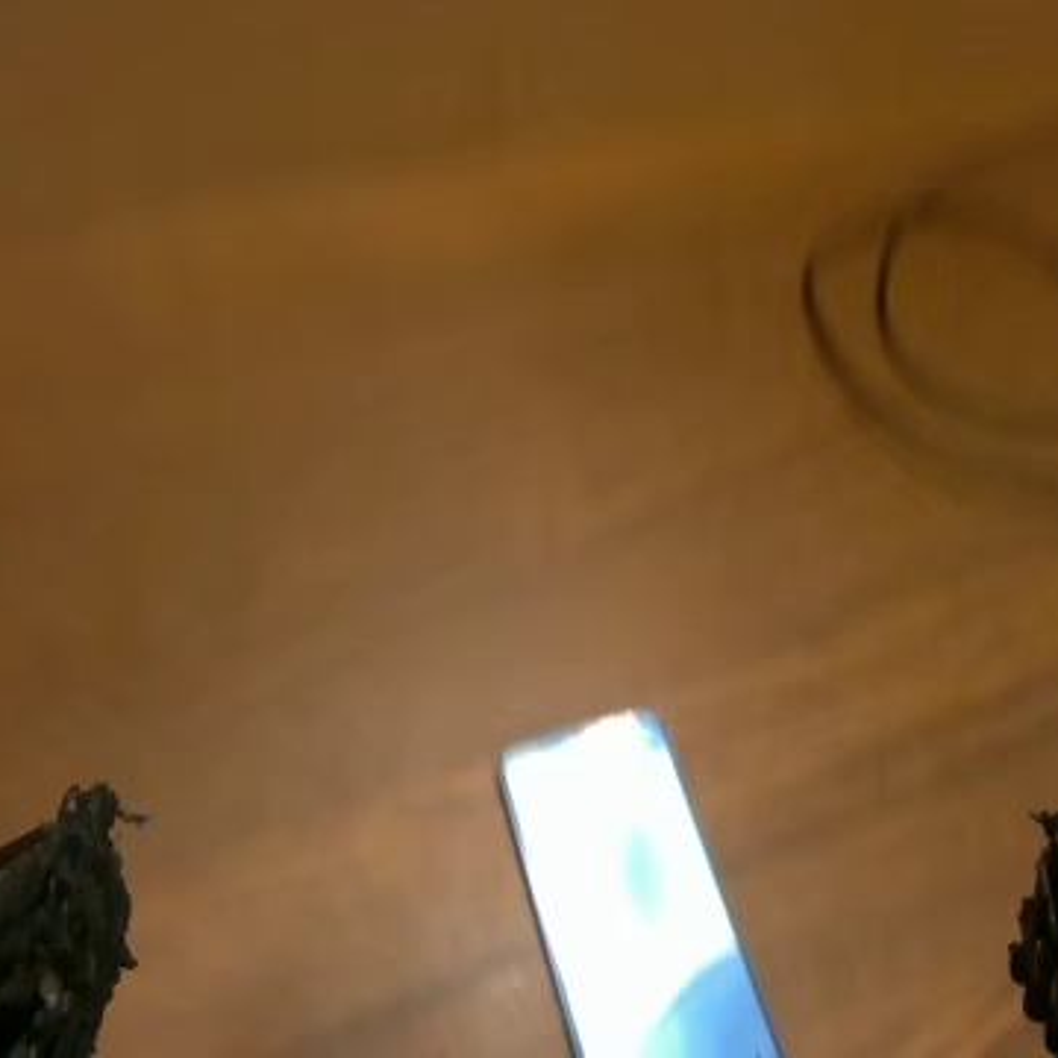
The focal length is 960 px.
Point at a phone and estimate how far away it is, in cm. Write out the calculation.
Position in the image: (659, 997)
Edges: (542, 936), (715, 878)
Span in pixels = √((715 - 542)² + (936 - 878)²) = 182 px
Actual span ≈ 7.4 cm
Distance = focal length · actual span / span in pixels = 960 · 7.4 / 182 = 39.0 cm
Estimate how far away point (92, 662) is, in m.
0.41
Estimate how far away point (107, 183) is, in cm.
53.0
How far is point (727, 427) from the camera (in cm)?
51.9
